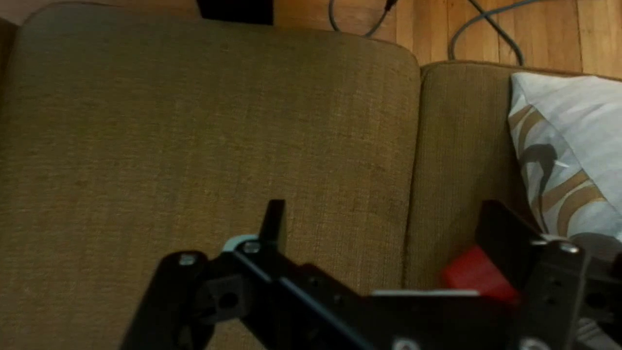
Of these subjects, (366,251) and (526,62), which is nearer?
(366,251)

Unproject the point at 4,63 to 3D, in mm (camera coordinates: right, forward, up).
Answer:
(-387, 448, 142)

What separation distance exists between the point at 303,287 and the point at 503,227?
0.304 ft

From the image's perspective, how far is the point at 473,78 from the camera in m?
0.51

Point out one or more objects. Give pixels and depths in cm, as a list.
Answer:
- end sofa seat (454, 145): 48.9 cm

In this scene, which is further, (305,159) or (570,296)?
(305,159)

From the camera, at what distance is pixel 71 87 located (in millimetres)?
440

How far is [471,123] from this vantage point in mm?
493

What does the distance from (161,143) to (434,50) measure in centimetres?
85.0

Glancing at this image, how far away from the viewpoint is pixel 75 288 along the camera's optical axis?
1.372 feet

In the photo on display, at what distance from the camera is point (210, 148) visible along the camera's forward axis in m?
0.44

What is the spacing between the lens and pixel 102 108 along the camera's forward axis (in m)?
0.44

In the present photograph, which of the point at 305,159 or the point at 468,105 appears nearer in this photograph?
the point at 305,159

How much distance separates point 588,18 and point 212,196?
4.072ft

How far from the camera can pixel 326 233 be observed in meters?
0.45

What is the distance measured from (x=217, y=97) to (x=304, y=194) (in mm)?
164

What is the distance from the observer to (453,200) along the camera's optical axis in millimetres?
478

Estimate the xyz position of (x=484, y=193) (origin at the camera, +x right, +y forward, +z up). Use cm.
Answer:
(23.1, 48.0, -2.3)
